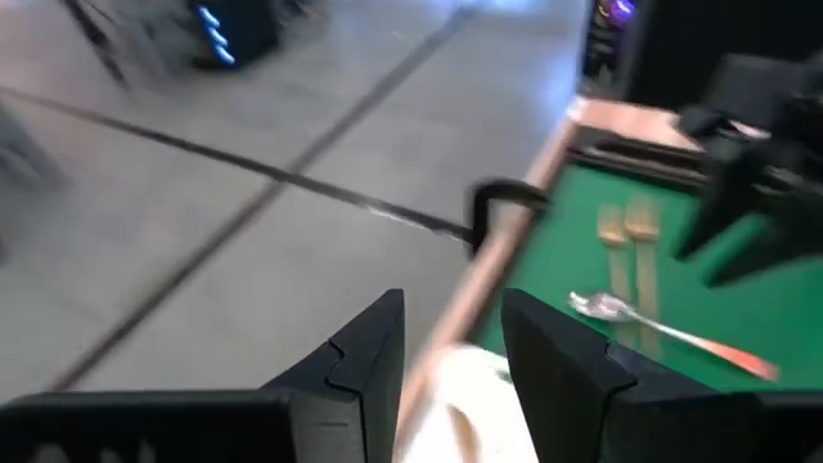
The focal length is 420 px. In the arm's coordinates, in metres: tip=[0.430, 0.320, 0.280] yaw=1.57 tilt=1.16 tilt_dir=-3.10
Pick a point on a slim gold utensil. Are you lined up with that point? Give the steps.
Slim gold utensil: pixel (641, 212)
Where the gripper would land, going straight down: below the picture
Offset right in the picture ≈ 0.223 m
Offset up in the picture ≈ 0.298 m
Picture right, in the arm's axes = (cos(yaw), sin(yaw)) = (cos(1.57), sin(1.57)) = (0.001, 1.000)
Picture up, in the arm's axes = (-sin(yaw), cos(yaw)) = (-1.000, 0.001)
Move = offset right * picture right + offset up * picture up = 0.223 * (0.001, 1.000) + 0.298 * (-1.000, 0.001) = (-0.298, 0.223) m
Target = tip + move = (0.430, 0.320) + (-0.298, 0.223) = (0.132, 0.543) m
Distance to move = sqrt((-0.298)^2 + 0.223^2) = 0.372 m
Lined up (within 0.02 m)? 0.372 >= 0.02, so no
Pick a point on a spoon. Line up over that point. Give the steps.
Spoon: pixel (601, 306)
Where the gripper would land, going straight down: below the picture
Offset right in the picture ≈ 0.141 m
Offset up in the picture ≈ 0.176 m
Picture right, in the arm's axes = (cos(yaw), sin(yaw)) = (cos(1.57), sin(1.57)) = (0.001, 1.000)
Picture up, in the arm's axes = (-sin(yaw), cos(yaw)) = (-1.000, 0.001)
Move = offset right * picture right + offset up * picture up = 0.141 * (0.001, 1.000) + 0.176 * (-1.000, 0.001) = (-0.176, 0.141) m
Target = tip + move = (0.430, 0.320) + (-0.176, 0.141) = (0.254, 0.461) m
Distance to move = sqrt((-0.176)^2 + 0.141^2) = 0.226 m
Already lined up (within 0.02 m)? 0.226 >= 0.02, so no
